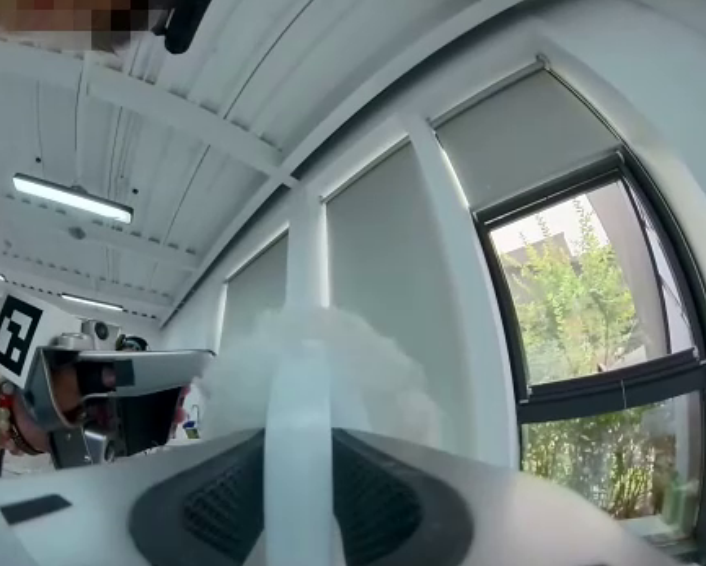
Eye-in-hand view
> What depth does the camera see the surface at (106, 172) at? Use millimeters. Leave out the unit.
1413
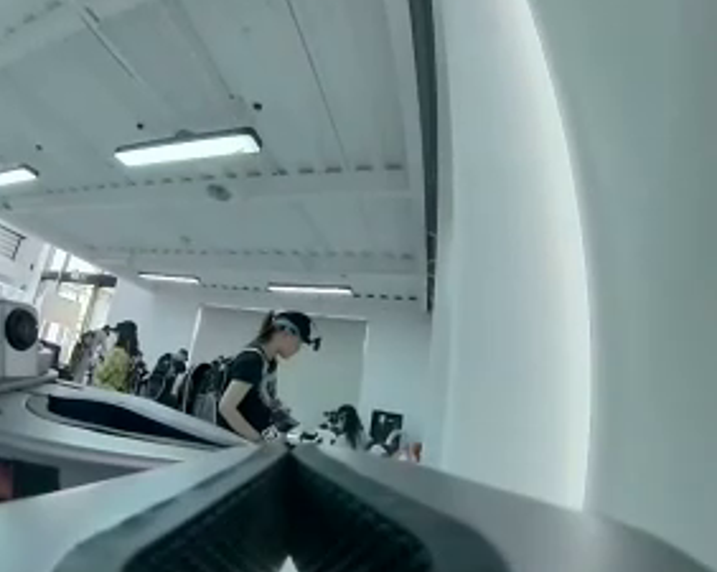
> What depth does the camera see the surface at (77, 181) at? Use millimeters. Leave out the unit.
3214
